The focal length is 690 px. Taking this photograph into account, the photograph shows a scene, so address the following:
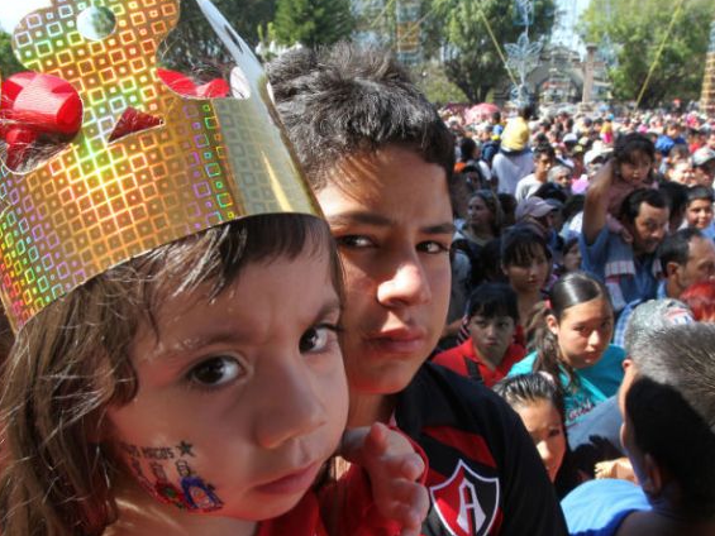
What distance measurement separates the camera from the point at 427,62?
4804 centimetres

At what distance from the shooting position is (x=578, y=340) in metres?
2.95

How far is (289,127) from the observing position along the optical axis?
49.0 inches

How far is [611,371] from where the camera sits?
2.96 meters

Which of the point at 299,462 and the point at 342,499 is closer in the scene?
the point at 299,462

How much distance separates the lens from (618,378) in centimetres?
291

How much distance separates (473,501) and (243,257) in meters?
0.74

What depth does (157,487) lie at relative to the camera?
2.87 ft

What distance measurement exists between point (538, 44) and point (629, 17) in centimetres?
2539

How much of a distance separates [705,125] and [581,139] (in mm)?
9422

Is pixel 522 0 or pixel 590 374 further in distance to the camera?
pixel 522 0

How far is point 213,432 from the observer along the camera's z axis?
32.5 inches

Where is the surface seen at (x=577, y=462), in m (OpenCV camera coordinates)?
(0.76, 0.68, 2.45)

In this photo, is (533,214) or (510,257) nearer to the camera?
(510,257)

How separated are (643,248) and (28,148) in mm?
4123

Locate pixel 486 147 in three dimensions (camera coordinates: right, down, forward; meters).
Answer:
(2.08, -1.95, 11.26)

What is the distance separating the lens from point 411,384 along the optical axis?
4.67 feet

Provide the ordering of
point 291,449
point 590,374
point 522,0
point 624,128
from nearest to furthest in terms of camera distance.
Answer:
point 291,449 → point 590,374 → point 624,128 → point 522,0

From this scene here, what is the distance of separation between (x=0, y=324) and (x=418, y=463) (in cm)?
85

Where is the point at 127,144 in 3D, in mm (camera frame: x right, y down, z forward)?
(-293, -157, 874)

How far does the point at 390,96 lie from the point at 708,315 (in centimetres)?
181

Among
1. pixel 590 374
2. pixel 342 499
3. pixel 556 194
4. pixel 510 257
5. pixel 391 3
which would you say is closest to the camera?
pixel 342 499

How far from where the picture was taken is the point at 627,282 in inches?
168
